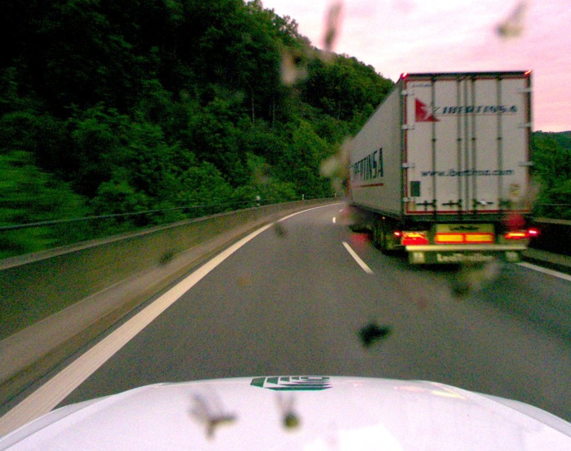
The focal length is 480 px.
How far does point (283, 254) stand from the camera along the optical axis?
12.6 m

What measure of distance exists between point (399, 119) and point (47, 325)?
7317mm

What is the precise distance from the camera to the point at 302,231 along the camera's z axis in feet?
68.4

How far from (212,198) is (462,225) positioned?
62.1 metres

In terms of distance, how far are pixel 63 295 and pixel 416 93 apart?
6.57 m

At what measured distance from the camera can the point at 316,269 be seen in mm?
10160

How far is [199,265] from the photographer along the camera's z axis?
10.6 metres

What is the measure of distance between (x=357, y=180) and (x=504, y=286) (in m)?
10.4

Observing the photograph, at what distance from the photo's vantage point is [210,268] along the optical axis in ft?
33.4

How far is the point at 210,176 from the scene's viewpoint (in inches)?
2921

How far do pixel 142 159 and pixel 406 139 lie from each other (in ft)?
217

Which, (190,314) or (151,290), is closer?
(190,314)

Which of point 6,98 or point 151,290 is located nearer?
point 151,290

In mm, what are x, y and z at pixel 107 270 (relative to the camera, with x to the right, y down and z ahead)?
(-2764, 687, 7582)

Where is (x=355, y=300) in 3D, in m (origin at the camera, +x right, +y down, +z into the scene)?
(1.01, 1.06, 7.09)

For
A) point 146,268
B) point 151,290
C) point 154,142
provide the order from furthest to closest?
point 154,142
point 146,268
point 151,290

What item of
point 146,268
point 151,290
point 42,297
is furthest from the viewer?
point 146,268

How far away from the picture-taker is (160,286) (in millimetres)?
7916

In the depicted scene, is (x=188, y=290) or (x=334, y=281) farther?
(x=334, y=281)

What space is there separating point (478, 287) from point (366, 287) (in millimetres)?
2125

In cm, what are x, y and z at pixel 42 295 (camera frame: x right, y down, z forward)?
(-279, 78, 562)

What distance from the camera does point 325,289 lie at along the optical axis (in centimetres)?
788

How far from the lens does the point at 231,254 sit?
12674mm
